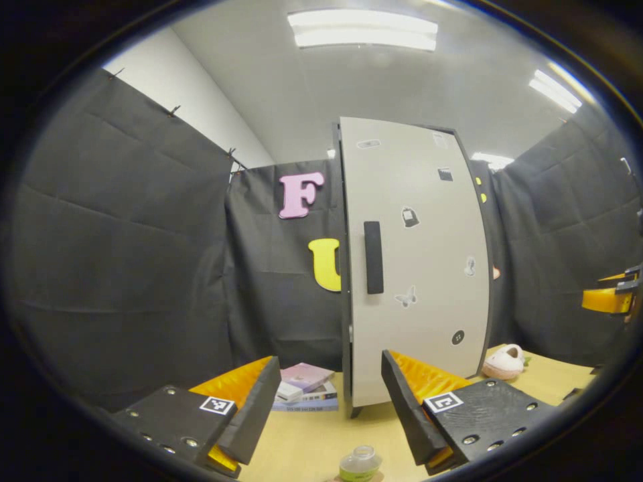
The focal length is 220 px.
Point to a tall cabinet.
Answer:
(416, 268)

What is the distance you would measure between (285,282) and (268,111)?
2.285 metres

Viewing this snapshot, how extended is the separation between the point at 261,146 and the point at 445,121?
8.322 feet

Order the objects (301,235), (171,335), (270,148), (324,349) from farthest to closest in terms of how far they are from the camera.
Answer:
(270,148) → (301,235) → (324,349) → (171,335)

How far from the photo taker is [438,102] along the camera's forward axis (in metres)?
1.708

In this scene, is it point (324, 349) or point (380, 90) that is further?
point (380, 90)

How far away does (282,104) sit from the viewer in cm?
197.1

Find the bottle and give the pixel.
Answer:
(359, 462)

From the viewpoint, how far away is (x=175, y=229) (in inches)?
31.44

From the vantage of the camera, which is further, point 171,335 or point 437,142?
point 171,335

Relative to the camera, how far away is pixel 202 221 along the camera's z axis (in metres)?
0.988

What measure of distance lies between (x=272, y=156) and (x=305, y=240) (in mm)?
2609

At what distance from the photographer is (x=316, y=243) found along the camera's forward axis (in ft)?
3.679

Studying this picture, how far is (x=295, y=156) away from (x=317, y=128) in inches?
30.87

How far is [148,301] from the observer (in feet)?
1.908

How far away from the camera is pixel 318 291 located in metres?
1.018

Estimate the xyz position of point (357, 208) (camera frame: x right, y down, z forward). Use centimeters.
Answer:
(7.6, -7.9, 44.8)

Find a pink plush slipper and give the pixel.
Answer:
(505,363)

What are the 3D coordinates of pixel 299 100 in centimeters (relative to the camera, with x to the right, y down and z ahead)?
(-26.0, -181.3, 193.6)

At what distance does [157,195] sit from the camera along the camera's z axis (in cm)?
69.2
